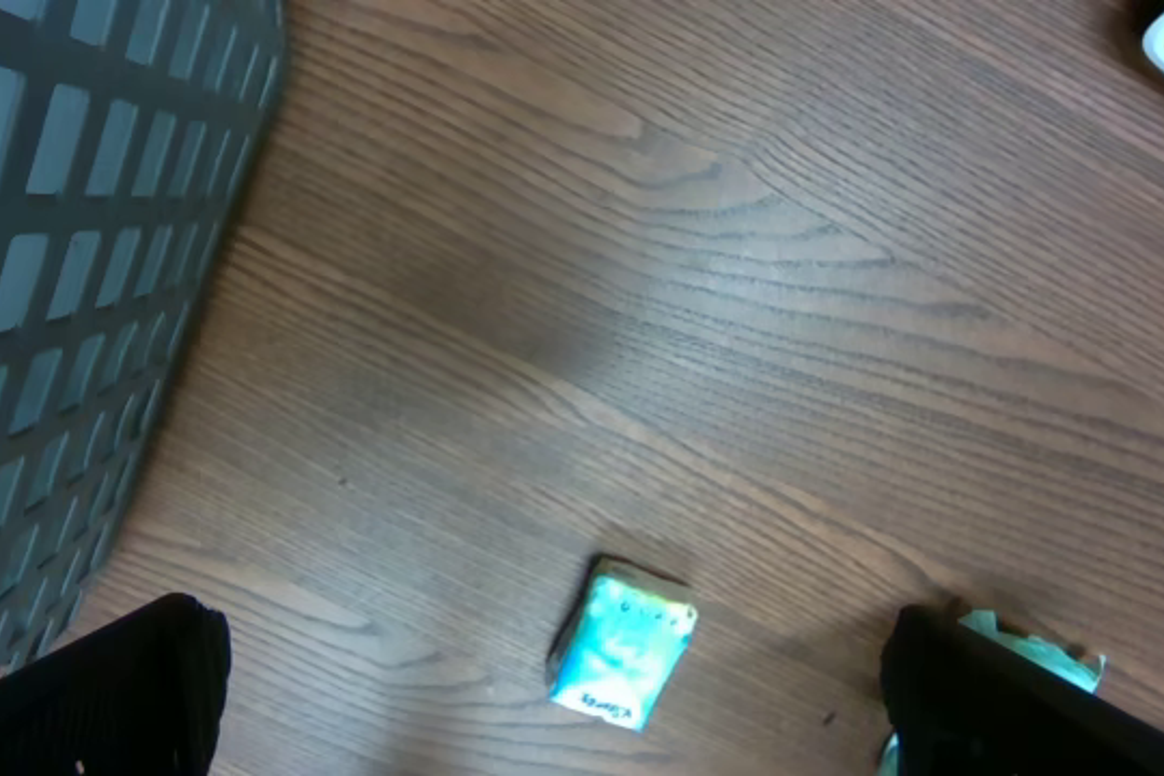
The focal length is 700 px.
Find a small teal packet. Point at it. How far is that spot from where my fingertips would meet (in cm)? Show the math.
Where the fingertips would meet: at (541, 637), depth ≈ 9.5 cm
Small teal packet: at (624, 643), depth ≈ 33.8 cm
Ahead = object depth − fingertip depth = 33.8 − 9.5 = 24.3 cm
Right of the fingertips ≈ 3.7 cm
Down from the fingertips ≈ 8.9 cm
Distance = √(ahead² + right² + down²) = √(24.3² + 3.7² + 8.9²) = 26.1 cm
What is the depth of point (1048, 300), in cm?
32.7
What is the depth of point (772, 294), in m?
0.328
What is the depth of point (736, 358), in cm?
33.5
